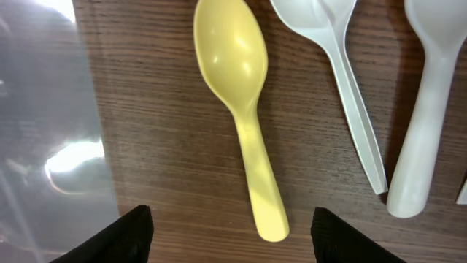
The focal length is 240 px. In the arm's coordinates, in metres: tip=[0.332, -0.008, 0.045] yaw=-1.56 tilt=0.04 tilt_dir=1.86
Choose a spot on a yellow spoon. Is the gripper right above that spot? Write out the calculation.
Yellow spoon: pixel (229, 41)
Where the gripper would land: (235, 147)
Error right in the image: about -0.003 m
Error up in the image: about 0.063 m
Image right, in the arm's axes = (cos(yaw), sin(yaw)) = (cos(-1.56), sin(-1.56)) = (0.011, -1.000)
Image up, in the arm's axes = (-sin(yaw), cos(yaw)) = (1.000, 0.011)
Move = error right * image right + error up * image up = -0.003 * (0.011, -1.000) + 0.063 * (1.000, 0.011) = (0.063, 0.004) m
Goal = tip + move = (0.332, -0.008) + (0.063, 0.004) = (0.395, -0.004) m
Distance to move = sqrt(0.063^2 + 0.004^2) = 0.063 m
Lined up (within 0.02 m)? 0.063 >= 0.02, so no
